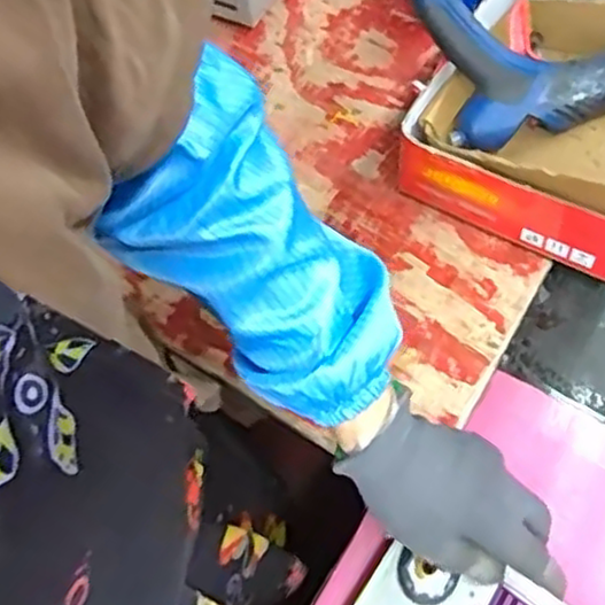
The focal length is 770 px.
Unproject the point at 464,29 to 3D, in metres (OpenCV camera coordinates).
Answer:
(0.129, -0.219, 0.581)

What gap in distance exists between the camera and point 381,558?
1.729 ft

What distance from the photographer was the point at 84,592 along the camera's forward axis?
312mm

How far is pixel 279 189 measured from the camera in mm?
421

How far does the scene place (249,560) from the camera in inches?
20.37

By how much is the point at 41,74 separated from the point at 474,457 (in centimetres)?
35.0

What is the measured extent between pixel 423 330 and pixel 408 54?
30.6 cm

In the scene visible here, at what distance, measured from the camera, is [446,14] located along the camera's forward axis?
58.1 cm

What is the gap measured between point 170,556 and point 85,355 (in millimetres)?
124

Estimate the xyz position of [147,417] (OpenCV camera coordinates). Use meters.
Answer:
(-0.055, 0.041, 0.317)

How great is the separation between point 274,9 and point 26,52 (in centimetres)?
60.2

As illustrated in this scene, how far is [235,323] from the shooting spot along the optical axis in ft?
1.43

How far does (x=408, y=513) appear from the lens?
1.552 ft

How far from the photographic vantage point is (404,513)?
47.2 centimetres

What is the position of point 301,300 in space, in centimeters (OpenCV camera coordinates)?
(0.2, -0.3, 44.4)

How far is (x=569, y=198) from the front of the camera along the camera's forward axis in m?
0.53
